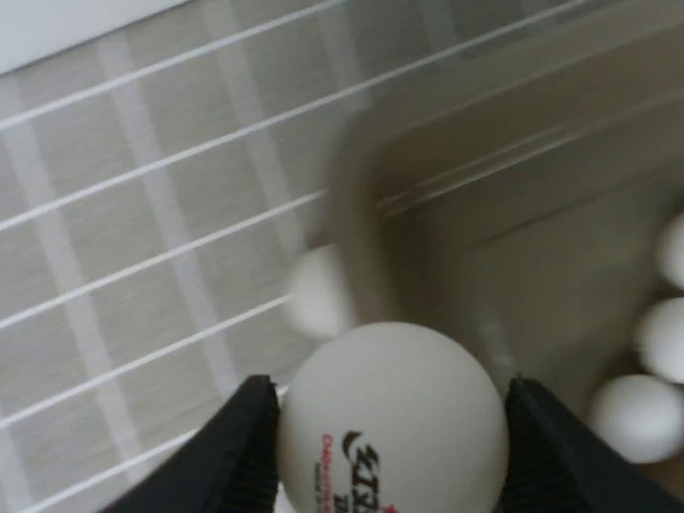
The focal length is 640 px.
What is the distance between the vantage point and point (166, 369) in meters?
0.29

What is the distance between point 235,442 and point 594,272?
25.3 centimetres

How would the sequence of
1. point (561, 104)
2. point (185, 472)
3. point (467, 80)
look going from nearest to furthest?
point (185, 472) < point (467, 80) < point (561, 104)

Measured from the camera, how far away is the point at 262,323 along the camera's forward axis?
0.967 feet

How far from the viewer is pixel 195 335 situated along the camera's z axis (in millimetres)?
292

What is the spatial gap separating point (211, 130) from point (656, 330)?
0.22m

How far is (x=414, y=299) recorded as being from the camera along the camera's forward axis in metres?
0.29

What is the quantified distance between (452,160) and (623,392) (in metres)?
0.13

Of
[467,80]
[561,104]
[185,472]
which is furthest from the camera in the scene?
[561,104]

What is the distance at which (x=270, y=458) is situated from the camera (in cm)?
10.6

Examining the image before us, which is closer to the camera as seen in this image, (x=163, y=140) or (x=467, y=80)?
(x=467, y=80)

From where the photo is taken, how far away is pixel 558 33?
0.23m

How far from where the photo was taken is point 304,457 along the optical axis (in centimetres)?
9.9

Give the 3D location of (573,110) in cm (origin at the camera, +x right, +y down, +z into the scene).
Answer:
(10.9, -6.9, 29.9)

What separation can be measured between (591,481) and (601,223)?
249 millimetres

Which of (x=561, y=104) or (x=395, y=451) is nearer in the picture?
(x=395, y=451)

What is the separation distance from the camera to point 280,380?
295mm

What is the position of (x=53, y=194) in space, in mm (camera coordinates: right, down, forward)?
(-125, -27, 289)

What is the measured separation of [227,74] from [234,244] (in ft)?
0.25

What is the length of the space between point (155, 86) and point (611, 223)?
22.1cm

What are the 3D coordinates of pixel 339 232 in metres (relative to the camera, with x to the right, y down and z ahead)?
(-0.001, -0.008, 0.223)

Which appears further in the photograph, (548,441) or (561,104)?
(561,104)

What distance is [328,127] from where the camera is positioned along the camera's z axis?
29.9 cm
